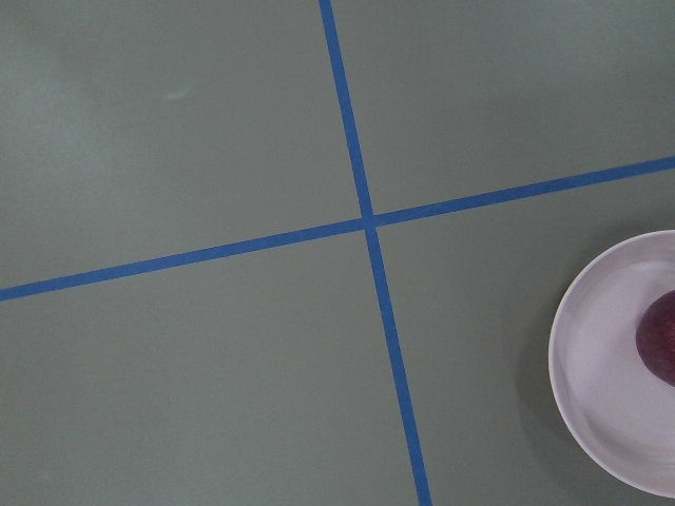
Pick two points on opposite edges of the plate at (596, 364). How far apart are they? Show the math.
Real span ≈ 17.0 cm
Edges: (611, 247), (611, 474)
Span in pixels = 474 - 247 = 227 px
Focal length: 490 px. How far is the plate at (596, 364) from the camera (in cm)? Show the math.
Depth = focal length × real span / span in pixels = 490 × 17.0 / 227 = 36.7 cm
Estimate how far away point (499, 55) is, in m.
0.418
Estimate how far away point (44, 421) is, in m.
0.415
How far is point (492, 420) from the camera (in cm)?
39.8
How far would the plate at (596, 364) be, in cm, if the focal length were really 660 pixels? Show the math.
Depth = focal length × real span / span in pixels = 660 × 17.0 / 227 = 49.4 cm
